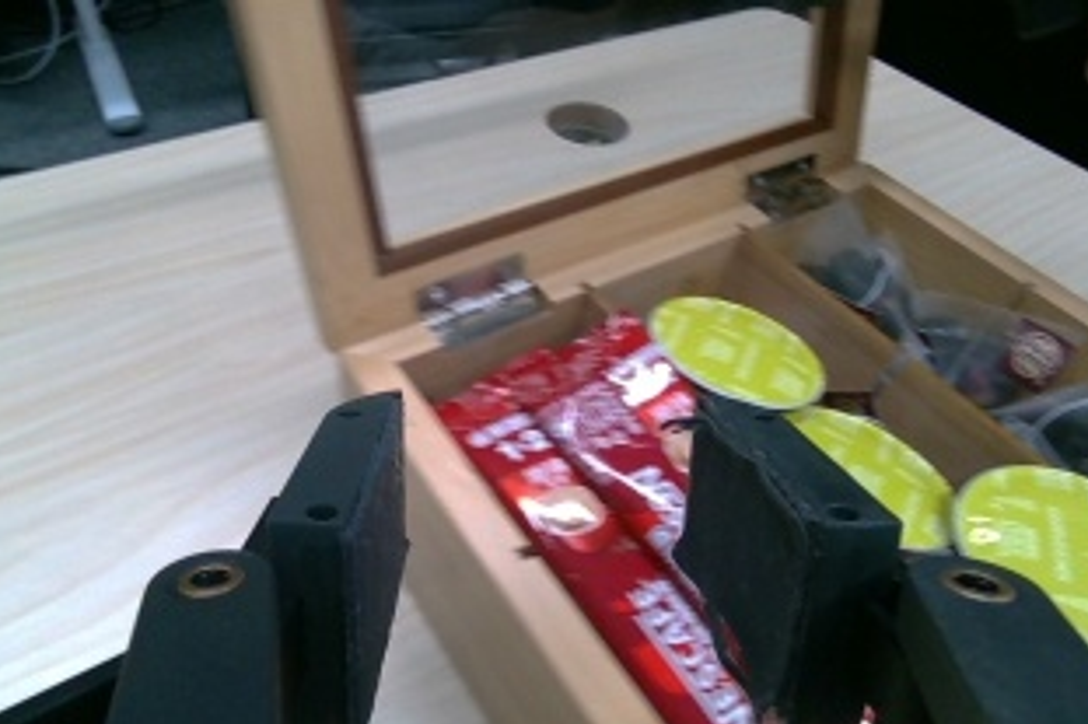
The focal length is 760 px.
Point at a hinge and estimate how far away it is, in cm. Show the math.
Position in the image: (484, 299)
Opposite edges: (468, 274), (491, 329)
Apparent size = sqrt((491 - 468)^2 + (329 - 274)^2) = 60 px
True size ≈ 1.8 cm
Distance = focal length * true size / apparent size = 760 * 1.8 / 60 = 22.8 cm
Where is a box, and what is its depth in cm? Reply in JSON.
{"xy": [442, 187], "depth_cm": 23.2}
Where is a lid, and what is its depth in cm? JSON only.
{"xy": [495, 148], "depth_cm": 24.4}
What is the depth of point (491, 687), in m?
0.206
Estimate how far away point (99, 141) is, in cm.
152.5
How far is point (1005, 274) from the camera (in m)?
0.259
